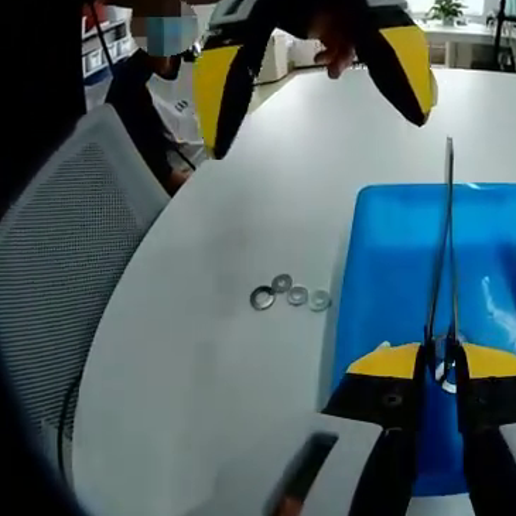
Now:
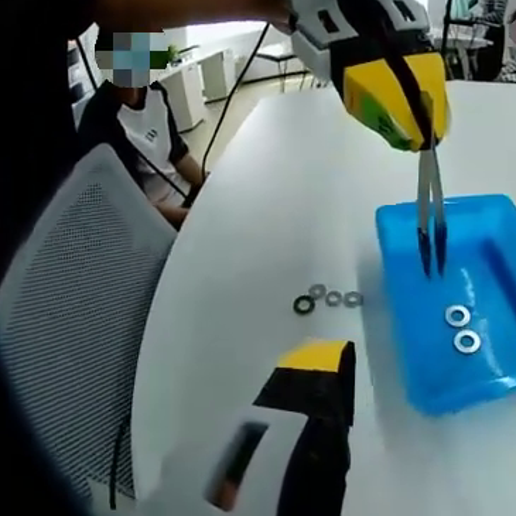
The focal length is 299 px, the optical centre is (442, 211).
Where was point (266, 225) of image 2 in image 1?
[255, 202]
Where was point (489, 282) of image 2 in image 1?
[503, 304]
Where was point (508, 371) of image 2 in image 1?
hidden
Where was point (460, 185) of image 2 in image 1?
[488, 177]
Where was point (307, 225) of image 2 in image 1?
[297, 206]
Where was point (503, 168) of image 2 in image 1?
out of view
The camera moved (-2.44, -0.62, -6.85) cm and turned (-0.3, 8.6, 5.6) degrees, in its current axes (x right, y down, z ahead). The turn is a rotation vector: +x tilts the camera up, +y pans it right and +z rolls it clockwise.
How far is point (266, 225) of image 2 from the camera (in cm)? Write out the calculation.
Same point in image 1: (255, 202)
Lens distortion: too large to triangulate
Depth by eye ≈ 29.0 cm
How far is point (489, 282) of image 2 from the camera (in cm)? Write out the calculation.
Same point in image 1: (503, 304)
Lens distortion: small
Without the rotation = (503, 304) rotated by (0.3, -8.6, -5.6) degrees = (466, 296)
Shift in x = 466 - 489 = -23 px
Pixels from centre = 466 - 442 = 24 px
Depth = (focal length * move right - pixels from centre * move ahead) / shift = (299 * (-2.44) - 24 * (-6.85)) / (-23) = (-729.56 - (-164.4)) / (-23) = -565.16 / (-23) = 24.6 cm
